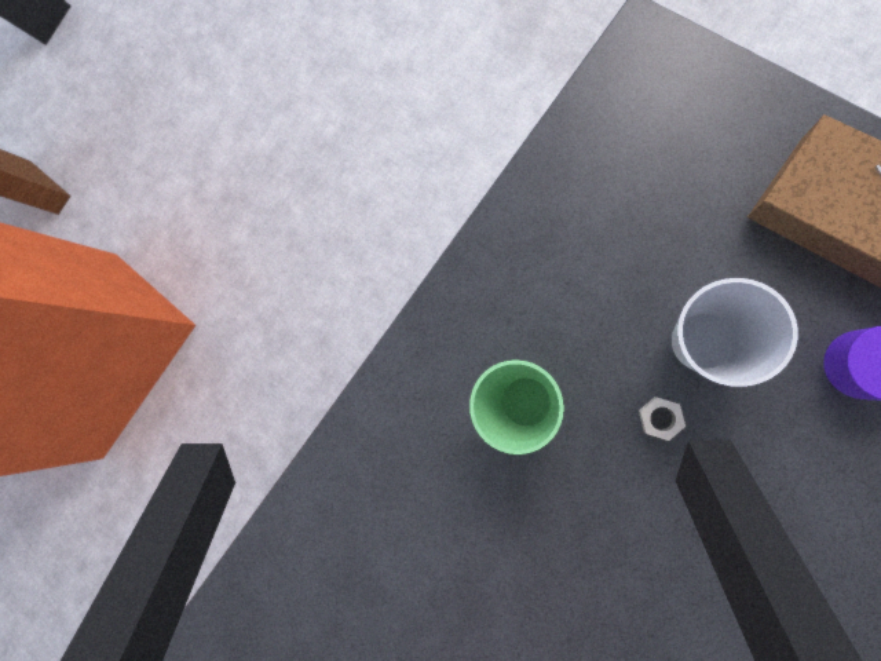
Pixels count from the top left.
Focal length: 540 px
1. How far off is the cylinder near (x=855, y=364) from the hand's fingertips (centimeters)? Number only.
41.9
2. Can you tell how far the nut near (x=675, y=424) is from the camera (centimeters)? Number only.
45.5
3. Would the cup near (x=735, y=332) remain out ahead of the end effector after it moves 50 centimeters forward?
no
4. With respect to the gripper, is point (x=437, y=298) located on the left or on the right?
left
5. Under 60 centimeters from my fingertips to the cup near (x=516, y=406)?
yes
